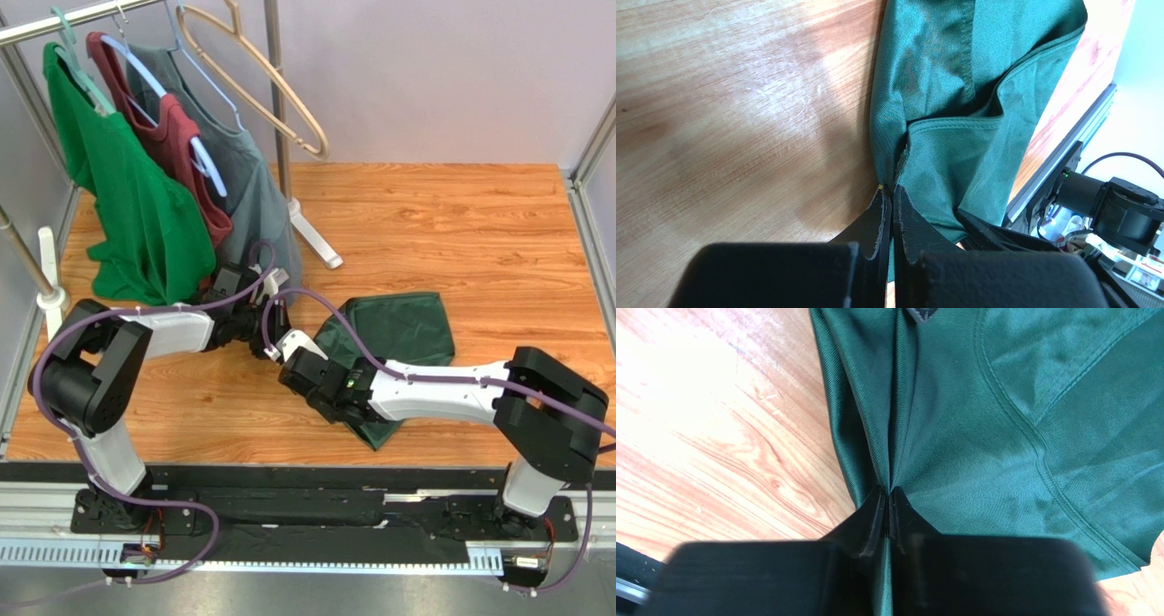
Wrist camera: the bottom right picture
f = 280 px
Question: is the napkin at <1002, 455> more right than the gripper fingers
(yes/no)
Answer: yes

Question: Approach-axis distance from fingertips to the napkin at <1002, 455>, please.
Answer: 0.032 meters

